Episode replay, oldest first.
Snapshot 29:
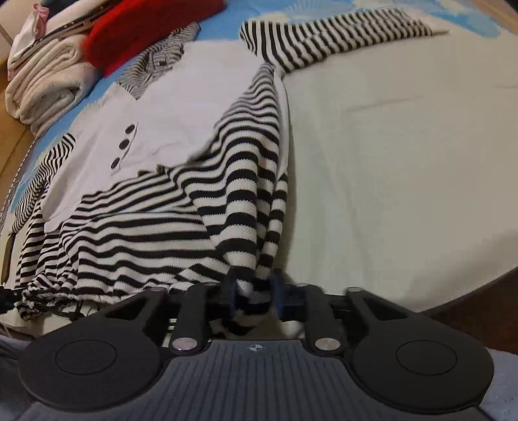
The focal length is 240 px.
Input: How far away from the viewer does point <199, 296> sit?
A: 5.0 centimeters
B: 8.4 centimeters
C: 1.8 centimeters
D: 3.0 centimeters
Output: B
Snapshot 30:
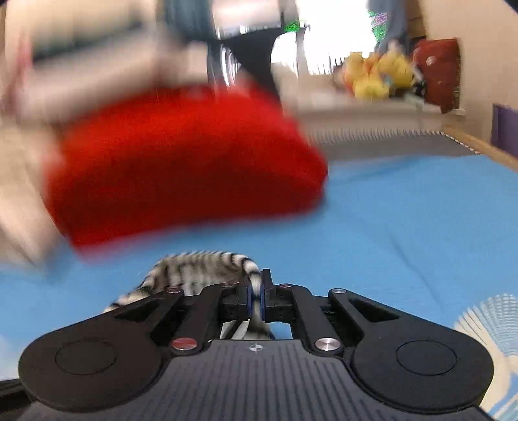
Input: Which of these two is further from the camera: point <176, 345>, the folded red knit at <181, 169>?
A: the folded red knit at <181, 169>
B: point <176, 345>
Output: A
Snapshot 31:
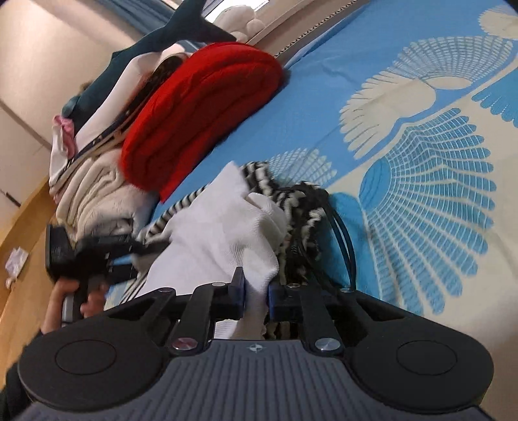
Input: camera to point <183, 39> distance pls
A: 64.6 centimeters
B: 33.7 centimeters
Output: A
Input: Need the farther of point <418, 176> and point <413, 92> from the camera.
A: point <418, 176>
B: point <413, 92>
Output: B
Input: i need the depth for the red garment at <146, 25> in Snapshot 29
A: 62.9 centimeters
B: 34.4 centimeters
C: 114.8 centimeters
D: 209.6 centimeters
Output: A
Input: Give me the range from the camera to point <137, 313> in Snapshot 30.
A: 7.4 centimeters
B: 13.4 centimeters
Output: A
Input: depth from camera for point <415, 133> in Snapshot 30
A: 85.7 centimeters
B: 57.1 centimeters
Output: A
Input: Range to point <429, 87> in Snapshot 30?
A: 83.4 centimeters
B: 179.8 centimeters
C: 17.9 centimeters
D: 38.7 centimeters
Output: A
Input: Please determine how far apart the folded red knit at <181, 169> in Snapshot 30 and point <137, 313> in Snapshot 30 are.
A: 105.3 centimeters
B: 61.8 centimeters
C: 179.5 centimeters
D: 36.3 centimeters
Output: D
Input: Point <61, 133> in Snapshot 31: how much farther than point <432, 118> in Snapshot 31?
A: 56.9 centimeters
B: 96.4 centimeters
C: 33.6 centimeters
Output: A
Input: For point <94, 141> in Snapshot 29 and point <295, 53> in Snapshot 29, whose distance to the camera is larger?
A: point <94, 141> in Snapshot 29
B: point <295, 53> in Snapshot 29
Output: A
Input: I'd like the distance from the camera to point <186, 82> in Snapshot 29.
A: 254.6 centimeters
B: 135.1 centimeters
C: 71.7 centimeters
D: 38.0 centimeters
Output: D
